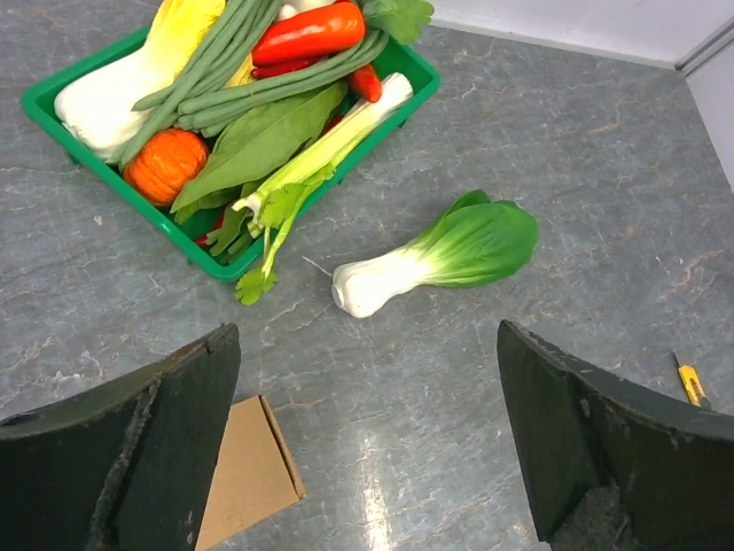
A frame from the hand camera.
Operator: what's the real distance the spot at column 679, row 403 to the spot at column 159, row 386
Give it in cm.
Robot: The distance of the spot at column 679, row 403 from the spot at column 159, row 386 is about 10.2 cm.
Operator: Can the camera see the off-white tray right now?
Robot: No.
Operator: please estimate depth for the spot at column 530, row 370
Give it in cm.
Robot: From the viewpoint of this photo, the spot at column 530, row 370 is 11.5 cm away.
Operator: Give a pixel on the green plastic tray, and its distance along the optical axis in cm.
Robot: column 412, row 62, 54.6 cm
